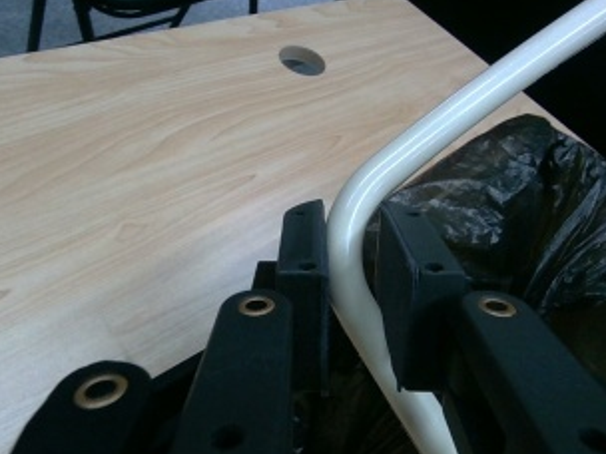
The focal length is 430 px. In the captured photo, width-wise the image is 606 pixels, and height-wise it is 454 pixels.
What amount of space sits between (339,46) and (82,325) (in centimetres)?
38.6

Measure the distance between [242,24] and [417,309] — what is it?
17.72 inches

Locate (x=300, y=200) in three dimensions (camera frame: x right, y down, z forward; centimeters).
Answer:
(-0.2, -2.1, 33.6)

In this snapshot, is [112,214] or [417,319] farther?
[112,214]

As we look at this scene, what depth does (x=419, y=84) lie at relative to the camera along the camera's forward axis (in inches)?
18.83

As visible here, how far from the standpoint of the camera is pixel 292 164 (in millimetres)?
357

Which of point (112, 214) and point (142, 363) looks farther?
point (112, 214)

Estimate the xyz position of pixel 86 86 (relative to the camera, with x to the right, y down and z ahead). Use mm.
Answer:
(-173, -113, 348)

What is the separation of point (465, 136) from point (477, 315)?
16.17 inches

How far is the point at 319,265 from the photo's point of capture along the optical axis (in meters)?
0.081

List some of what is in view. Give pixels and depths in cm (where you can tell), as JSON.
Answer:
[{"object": "bag", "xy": [585, 226], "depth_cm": 19.8}, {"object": "ring", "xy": [465, 96]}]

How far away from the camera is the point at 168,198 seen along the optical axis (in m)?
0.306

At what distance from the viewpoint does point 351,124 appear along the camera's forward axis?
406mm

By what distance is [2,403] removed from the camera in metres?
0.213

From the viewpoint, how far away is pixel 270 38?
1.486ft

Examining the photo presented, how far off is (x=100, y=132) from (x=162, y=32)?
14.5cm

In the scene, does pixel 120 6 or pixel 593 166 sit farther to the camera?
pixel 120 6

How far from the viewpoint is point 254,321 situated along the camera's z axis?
7.0cm
